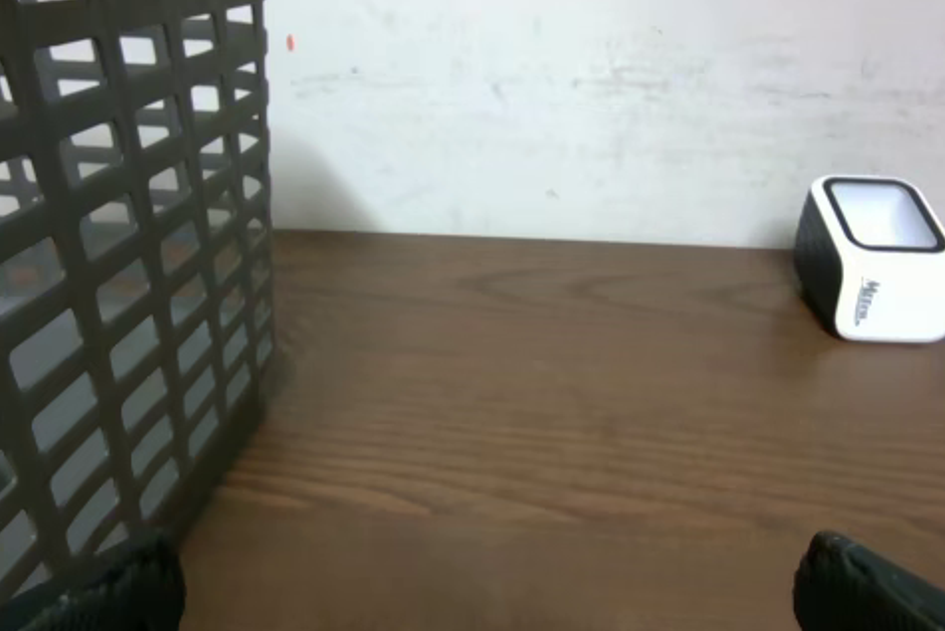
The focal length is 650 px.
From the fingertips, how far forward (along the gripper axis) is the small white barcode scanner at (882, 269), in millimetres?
The small white barcode scanner at (882, 269): 341 mm.
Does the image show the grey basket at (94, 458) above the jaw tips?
Yes.
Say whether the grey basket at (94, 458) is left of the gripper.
Yes.
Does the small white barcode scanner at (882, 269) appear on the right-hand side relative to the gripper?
Yes.
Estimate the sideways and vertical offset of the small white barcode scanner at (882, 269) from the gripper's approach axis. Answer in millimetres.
Move 269 mm to the right and 78 mm down.
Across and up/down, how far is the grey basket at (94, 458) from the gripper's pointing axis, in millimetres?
The in-plane displacement from the gripper axis to the grey basket at (94, 458) amounts to 138 mm to the left and 66 mm down.
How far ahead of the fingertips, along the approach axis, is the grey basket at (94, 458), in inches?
Approx. 4.5 in.
